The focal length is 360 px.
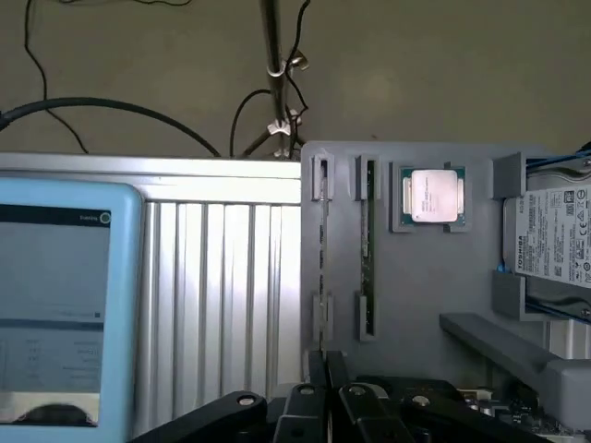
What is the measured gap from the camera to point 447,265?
30.5 centimetres

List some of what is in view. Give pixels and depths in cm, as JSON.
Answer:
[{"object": "ram", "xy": [369, 245], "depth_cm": 29.2}, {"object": "grey holder", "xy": [416, 277], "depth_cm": 30.5}]

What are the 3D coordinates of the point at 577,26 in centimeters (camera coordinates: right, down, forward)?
(93.0, -65.7, 118.6)

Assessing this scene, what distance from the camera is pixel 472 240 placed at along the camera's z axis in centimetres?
30.5

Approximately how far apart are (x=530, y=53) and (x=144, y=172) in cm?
135.9

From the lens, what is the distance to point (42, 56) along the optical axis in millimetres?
1135

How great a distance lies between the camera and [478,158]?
0.997ft

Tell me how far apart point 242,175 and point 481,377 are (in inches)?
10.47

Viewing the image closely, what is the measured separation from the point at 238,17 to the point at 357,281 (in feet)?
3.736

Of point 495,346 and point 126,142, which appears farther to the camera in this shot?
point 126,142

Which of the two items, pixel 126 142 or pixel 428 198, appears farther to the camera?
pixel 126 142

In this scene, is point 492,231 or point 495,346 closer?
point 495,346

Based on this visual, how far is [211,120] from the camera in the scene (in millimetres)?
1151

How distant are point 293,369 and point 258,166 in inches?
6.90

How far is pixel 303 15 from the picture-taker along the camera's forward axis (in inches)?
45.49

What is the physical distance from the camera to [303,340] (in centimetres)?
30.5

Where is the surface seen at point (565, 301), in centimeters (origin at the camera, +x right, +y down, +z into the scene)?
(17.6, 4.9, 23.3)

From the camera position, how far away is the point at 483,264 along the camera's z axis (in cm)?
30.6
